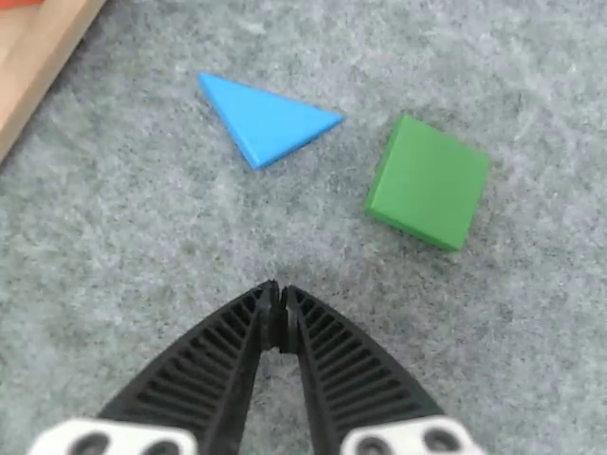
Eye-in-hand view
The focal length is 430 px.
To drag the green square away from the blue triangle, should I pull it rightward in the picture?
yes
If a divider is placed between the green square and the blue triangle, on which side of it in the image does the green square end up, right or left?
right
